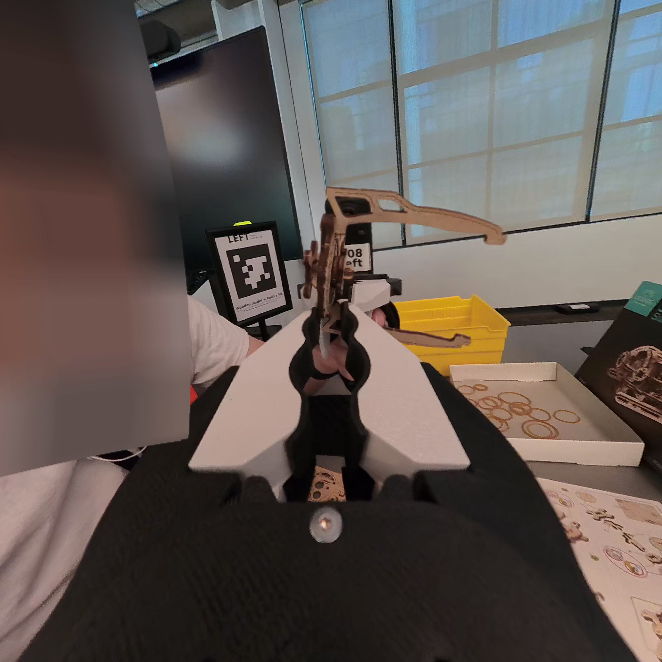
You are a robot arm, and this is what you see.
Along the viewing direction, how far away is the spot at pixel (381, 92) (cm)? 243.5 cm.
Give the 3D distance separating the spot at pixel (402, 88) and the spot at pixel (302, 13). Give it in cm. 103.7 cm.
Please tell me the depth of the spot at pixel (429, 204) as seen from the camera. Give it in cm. 265.2 cm.
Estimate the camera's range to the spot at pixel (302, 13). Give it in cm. 233.4 cm.
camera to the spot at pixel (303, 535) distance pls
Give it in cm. 4.9 cm.
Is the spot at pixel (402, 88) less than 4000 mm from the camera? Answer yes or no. Yes.
